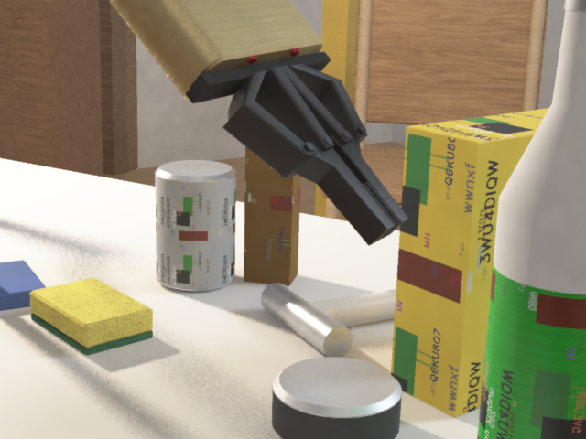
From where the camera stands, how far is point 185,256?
0.882 metres

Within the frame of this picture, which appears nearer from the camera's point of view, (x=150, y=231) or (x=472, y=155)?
(x=472, y=155)

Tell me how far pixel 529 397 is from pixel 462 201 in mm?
171

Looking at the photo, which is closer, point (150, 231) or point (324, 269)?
point (324, 269)

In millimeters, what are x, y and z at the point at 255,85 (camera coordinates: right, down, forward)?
(-16, -57, 415)

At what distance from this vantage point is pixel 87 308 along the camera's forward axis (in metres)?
0.780

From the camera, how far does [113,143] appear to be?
387.7 centimetres

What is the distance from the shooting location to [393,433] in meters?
0.629

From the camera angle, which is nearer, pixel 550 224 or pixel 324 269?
pixel 550 224

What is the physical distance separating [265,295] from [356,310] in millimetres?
82

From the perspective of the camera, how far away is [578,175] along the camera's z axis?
0.473 metres

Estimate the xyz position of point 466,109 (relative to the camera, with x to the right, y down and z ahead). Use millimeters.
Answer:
(396, -252, 2233)

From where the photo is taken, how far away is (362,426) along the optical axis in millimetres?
608

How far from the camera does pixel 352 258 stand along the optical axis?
1.008 metres

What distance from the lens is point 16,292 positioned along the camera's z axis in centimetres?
84.1

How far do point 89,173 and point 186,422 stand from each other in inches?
110.43

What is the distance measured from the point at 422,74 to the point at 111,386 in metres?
1.649
